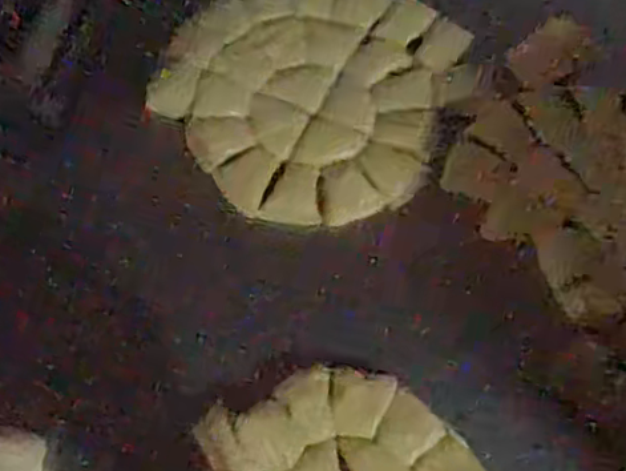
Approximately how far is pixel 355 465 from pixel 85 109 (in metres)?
0.264

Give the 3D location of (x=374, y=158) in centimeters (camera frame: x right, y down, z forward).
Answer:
(3.9, -4.9, 54.3)

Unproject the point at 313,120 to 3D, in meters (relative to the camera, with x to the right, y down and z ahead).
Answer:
(0.000, -0.075, 0.547)

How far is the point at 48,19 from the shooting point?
0.490 meters

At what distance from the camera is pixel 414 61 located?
1.840 feet

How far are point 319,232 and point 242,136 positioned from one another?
0.259 feet

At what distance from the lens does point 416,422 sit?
0.495 meters

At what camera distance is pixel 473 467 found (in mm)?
490

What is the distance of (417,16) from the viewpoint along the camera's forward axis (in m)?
0.568

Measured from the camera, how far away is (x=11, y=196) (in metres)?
0.466

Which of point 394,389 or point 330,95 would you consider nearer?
point 394,389

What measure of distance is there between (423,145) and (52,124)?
23.4 centimetres

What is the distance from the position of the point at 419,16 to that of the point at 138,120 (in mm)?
201

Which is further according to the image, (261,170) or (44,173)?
(261,170)

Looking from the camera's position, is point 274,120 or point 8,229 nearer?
point 8,229

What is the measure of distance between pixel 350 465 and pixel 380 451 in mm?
20

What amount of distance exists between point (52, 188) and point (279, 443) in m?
0.198

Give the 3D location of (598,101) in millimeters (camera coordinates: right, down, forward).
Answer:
(189, -88, 568)

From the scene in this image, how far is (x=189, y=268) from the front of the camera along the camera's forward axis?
50.9 centimetres

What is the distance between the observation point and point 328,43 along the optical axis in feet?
1.841

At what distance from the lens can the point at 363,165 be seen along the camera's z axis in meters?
0.542
